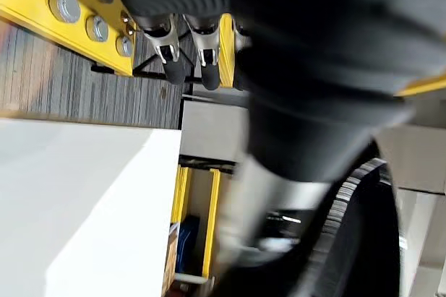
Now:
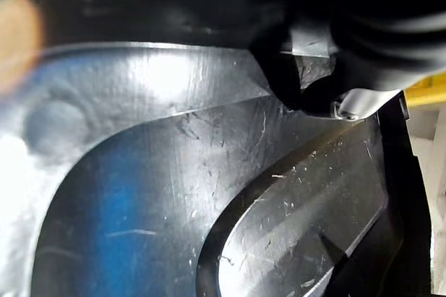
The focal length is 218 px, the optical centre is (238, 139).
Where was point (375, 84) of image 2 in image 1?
moved
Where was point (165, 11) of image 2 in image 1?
out of view
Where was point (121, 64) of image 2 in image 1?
out of view
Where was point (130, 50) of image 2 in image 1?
out of view
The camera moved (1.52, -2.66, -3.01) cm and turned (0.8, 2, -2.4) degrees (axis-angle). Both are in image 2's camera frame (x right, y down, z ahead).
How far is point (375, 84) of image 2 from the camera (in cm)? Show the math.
Match in image 1: it moved, so can't triangulate
Depth by eye ~ 6.5 cm
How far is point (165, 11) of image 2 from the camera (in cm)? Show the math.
Match in image 1: out of view, so can't triangulate
Depth by eye ~ 5.2 cm
